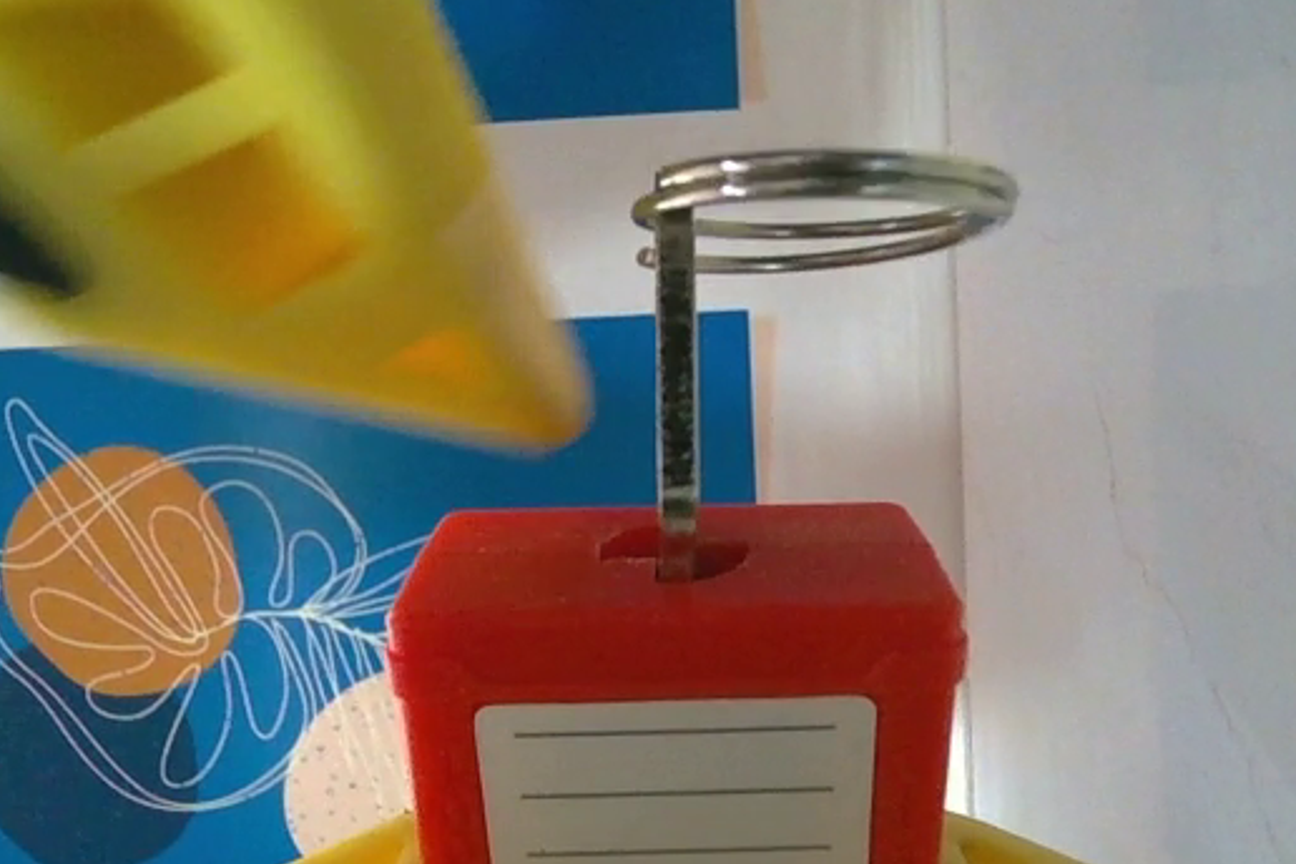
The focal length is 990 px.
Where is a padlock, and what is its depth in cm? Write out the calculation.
Location: (679, 727)
Endpoints: (399, 601), (964, 658)
Span in pixels = √((964 - 399)² + (658 - 601)²) = 568 px
Physical span ≈ 3.8 cm
Distance from the camera = focal length × physical span / span in pixels = 990 × 3.8 / 568 = 6.6 cm
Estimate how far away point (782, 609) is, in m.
0.064
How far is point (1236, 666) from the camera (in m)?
0.291
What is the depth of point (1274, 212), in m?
0.262
